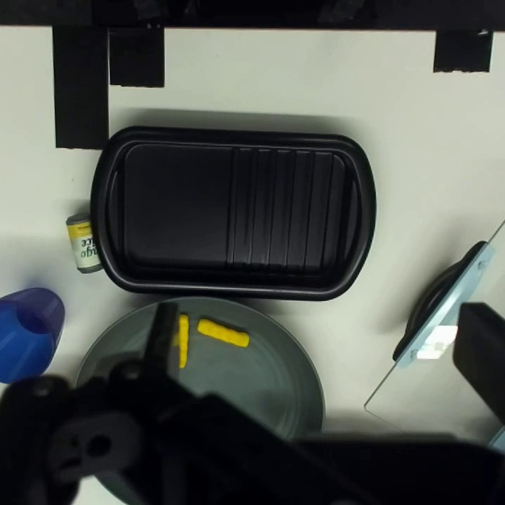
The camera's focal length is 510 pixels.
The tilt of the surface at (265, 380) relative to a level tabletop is 1 deg.
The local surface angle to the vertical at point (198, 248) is 89 deg.
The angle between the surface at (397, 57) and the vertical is 90 deg.
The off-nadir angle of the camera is 15 deg.
